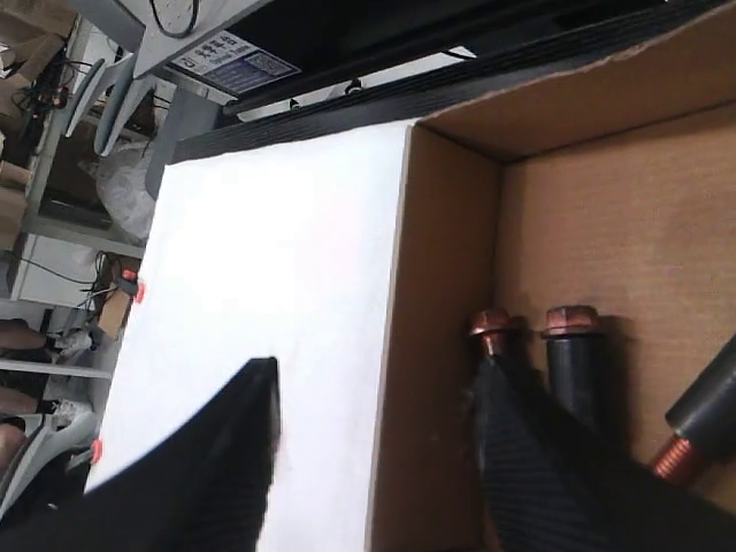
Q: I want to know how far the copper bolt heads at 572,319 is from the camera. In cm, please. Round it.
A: 18cm
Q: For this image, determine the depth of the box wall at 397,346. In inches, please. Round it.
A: 8in
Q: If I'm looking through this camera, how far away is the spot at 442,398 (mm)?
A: 201mm
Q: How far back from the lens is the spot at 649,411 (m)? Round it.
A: 0.17m
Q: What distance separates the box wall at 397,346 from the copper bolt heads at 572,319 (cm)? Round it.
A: 6cm
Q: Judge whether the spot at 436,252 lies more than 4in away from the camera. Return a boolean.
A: True
